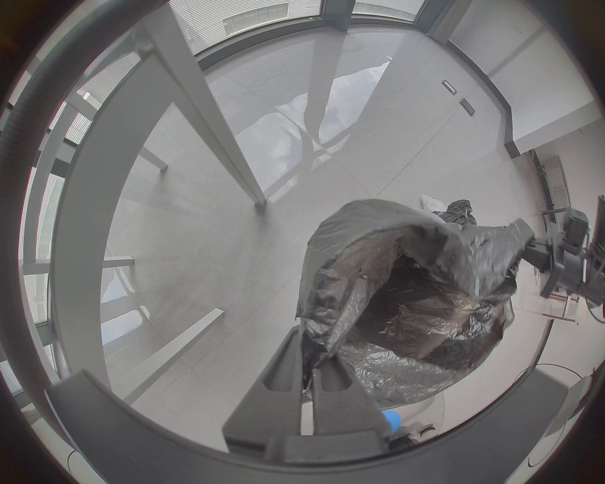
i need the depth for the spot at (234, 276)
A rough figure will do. Close to 41cm.
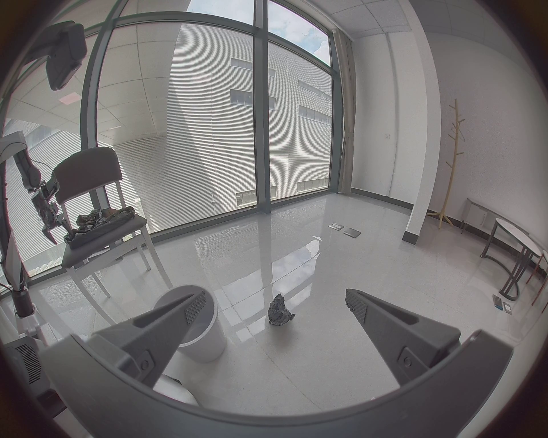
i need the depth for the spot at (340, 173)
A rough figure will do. Close to 232cm.
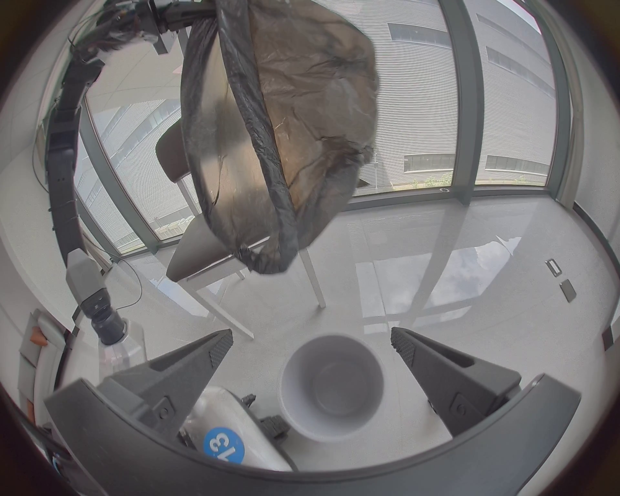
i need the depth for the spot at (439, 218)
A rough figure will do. Close to 87cm.
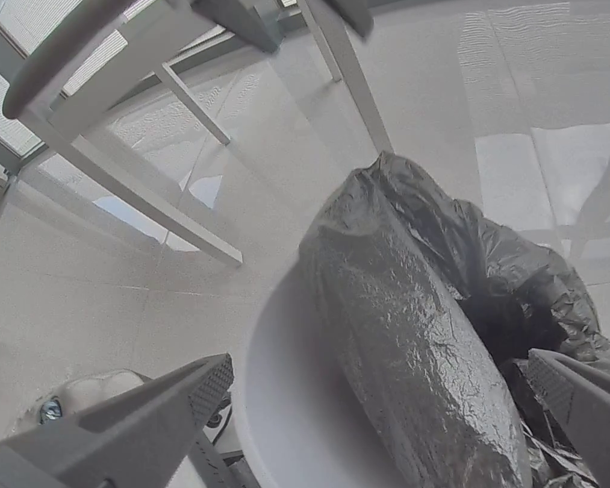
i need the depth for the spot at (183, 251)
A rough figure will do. Close to 68cm.
